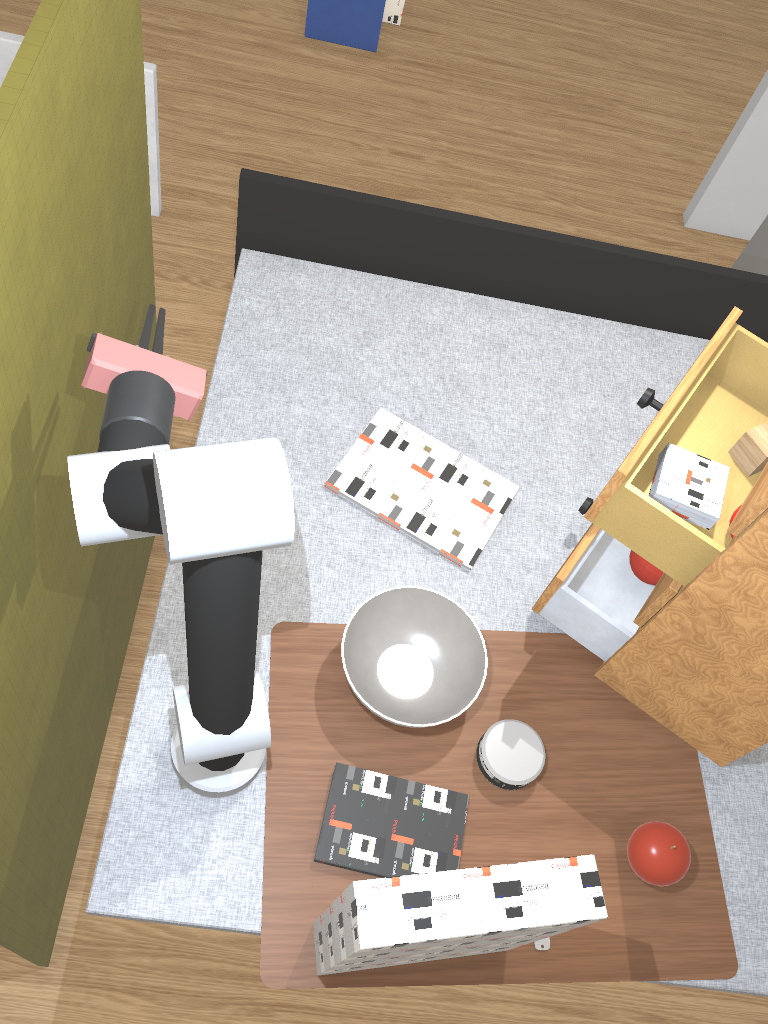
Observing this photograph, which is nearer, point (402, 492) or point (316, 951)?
point (316, 951)

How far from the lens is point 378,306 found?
1.592 meters

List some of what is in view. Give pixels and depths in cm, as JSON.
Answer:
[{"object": "book", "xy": [390, 825], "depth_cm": 116.0}, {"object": "bowl", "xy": [414, 656], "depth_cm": 128.6}]

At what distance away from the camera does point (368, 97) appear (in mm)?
3281

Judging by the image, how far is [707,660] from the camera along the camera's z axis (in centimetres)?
114.4

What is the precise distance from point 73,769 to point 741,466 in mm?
1275

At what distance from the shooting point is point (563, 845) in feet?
3.933

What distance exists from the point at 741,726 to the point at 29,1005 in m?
1.442

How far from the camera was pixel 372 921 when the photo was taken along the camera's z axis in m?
0.813

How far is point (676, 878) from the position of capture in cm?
115.0

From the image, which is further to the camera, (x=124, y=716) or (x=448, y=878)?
(x=124, y=716)

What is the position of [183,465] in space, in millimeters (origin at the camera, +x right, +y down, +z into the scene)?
(-149, -35, 702)

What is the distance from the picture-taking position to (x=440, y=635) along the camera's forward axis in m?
1.291

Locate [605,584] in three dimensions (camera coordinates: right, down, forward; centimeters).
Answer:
(32.4, 10.6, 138.1)

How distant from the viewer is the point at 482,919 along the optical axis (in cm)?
83.0

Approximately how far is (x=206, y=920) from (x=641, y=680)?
0.624 metres

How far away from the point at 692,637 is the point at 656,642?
0.196 feet

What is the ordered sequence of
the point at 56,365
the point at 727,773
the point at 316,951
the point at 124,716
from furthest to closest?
1. the point at 124,716
2. the point at 727,773
3. the point at 56,365
4. the point at 316,951
